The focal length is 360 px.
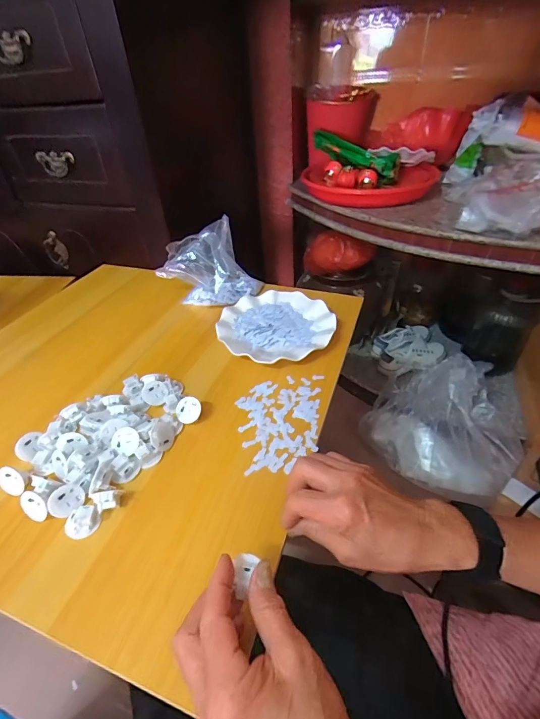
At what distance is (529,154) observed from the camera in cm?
76.2

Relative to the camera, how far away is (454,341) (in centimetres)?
132.1

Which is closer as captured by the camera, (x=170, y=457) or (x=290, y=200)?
(x=170, y=457)

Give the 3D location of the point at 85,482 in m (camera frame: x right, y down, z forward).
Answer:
(-0.197, 0.131, 0.386)

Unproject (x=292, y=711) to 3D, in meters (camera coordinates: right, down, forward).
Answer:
(0.012, 0.193, 0.198)

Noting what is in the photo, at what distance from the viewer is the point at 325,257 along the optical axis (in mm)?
1112

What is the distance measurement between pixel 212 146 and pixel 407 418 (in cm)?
94.4

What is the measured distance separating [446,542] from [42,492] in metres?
0.380

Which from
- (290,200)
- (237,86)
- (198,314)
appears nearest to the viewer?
(198,314)

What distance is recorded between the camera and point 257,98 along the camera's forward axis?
0.975 m

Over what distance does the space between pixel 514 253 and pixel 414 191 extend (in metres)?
0.271

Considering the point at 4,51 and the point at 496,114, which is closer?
the point at 4,51

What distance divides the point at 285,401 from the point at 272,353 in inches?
3.89

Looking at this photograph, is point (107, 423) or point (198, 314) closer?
point (107, 423)

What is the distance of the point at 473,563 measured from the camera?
280 mm

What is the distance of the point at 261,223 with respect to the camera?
1.208m

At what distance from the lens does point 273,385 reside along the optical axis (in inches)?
19.61

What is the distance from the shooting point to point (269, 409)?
46.3 cm

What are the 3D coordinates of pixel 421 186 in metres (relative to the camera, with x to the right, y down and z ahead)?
(0.361, -0.413, 0.866)

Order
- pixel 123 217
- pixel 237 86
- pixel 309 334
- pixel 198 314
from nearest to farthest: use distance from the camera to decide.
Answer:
pixel 309 334, pixel 198 314, pixel 123 217, pixel 237 86

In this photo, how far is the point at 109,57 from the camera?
573mm

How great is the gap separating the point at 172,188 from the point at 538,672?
1.296 metres

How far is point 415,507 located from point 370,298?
1.157 meters
